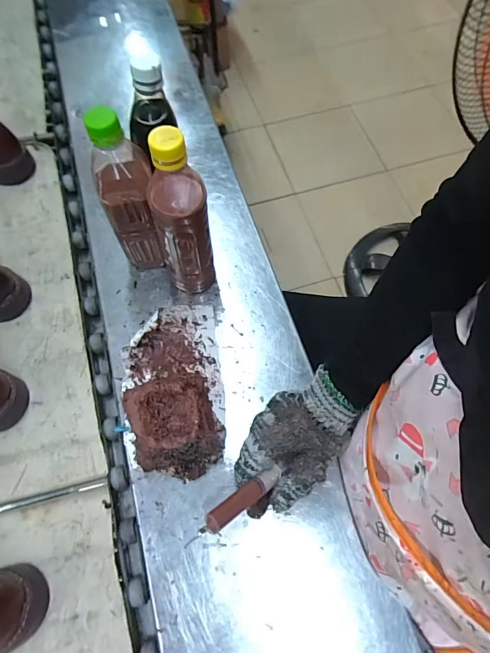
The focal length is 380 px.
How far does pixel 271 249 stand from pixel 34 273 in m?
0.994

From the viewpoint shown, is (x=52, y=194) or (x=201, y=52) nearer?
(x=52, y=194)

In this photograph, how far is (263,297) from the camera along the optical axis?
0.497m

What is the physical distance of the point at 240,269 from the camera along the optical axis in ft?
1.682

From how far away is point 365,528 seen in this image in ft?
1.201

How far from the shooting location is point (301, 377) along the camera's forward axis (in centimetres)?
45.6

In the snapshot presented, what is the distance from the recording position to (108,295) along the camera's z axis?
0.499m

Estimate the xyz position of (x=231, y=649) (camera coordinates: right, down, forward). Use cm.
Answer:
(-1.2, 29.7, 35.2)

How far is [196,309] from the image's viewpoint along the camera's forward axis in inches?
19.10

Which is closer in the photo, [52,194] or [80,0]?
[52,194]

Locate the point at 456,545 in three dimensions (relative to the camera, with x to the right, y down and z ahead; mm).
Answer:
(149, 154, 271)

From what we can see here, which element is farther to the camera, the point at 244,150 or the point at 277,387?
the point at 244,150

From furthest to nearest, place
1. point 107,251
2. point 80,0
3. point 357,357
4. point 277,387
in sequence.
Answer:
point 80,0, point 357,357, point 107,251, point 277,387

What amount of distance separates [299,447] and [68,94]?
0.706 metres

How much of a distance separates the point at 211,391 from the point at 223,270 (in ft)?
0.549

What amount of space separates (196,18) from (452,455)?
1263 mm

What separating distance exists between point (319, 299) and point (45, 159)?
0.497 metres

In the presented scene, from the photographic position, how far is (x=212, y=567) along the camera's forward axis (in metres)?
0.378

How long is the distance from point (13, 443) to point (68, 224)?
0.317 metres

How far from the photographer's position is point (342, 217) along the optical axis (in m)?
1.481

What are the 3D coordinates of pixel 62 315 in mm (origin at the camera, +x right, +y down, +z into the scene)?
(-248, -15, 521)

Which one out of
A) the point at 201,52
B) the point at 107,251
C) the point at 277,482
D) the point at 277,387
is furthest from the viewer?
the point at 201,52

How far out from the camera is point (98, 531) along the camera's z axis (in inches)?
16.55
